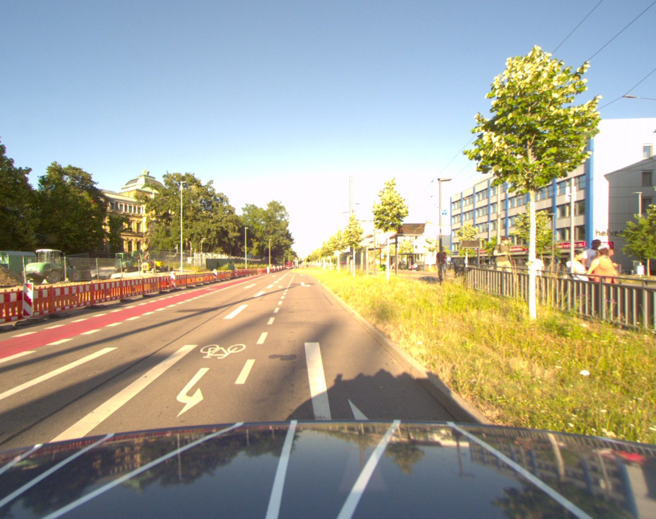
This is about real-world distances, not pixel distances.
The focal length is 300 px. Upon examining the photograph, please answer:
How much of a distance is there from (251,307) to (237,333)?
181 inches

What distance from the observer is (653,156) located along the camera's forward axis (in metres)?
43.7

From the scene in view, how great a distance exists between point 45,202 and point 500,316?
174 feet

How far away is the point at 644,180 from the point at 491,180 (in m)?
54.5

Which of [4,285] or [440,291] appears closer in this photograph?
[440,291]

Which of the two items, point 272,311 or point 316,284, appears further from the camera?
point 316,284

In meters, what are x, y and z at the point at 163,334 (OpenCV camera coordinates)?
(-4.17, 1.90, 7.20)

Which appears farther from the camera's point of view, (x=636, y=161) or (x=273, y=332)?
(x=636, y=161)

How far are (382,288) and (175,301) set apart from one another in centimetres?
1039

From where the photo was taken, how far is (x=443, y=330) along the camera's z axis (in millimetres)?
6885

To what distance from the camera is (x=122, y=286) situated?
14.0 meters

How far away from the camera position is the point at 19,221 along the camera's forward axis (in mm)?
33181

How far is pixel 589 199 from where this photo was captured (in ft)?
141

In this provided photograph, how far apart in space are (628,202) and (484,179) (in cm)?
5088

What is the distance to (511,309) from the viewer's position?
27.5ft

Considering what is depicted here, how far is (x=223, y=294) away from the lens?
17305 millimetres

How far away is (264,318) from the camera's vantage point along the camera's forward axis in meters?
9.31

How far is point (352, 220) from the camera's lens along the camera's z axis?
2604 centimetres

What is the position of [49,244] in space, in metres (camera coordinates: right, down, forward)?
(-38.38, -2.07, 37.85)

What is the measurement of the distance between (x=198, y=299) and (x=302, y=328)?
958 centimetres

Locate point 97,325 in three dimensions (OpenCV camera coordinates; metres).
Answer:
(-7.16, 2.04, 8.63)

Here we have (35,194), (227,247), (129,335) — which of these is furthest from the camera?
(227,247)

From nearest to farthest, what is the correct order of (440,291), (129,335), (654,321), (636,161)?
1. (654,321)
2. (129,335)
3. (440,291)
4. (636,161)
